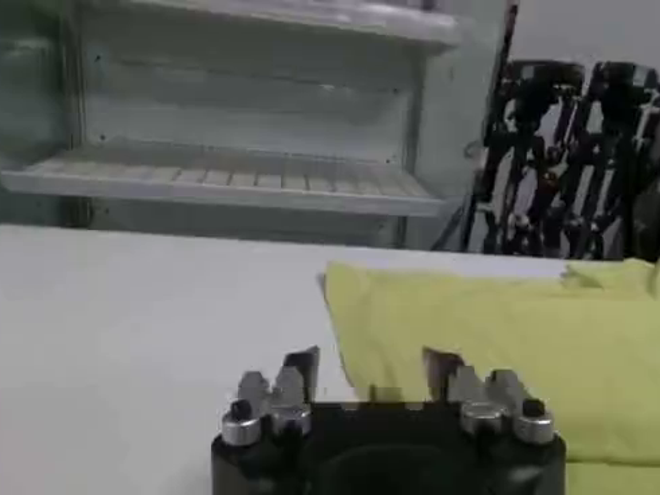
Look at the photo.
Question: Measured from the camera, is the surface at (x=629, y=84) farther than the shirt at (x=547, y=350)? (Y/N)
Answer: Y

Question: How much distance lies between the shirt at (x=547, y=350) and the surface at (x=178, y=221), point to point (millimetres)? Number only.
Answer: 1119

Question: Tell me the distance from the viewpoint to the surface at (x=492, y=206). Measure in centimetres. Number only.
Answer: 118.9

